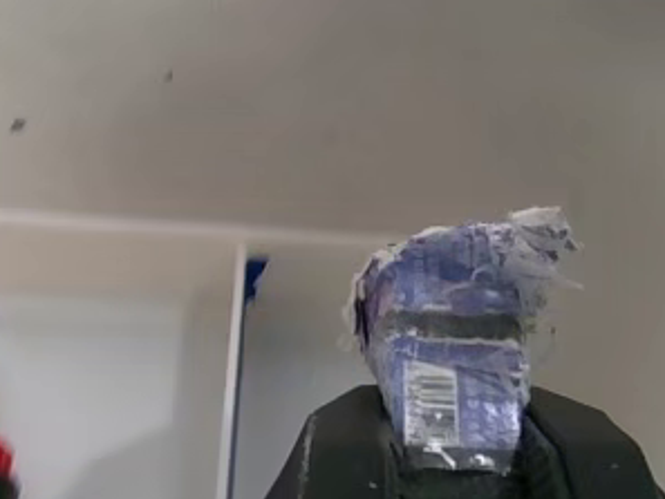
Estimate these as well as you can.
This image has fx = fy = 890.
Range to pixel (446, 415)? Roughly 3.2 in
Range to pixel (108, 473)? Roughly 4.8 in
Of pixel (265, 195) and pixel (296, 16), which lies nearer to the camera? Pixel (265, 195)
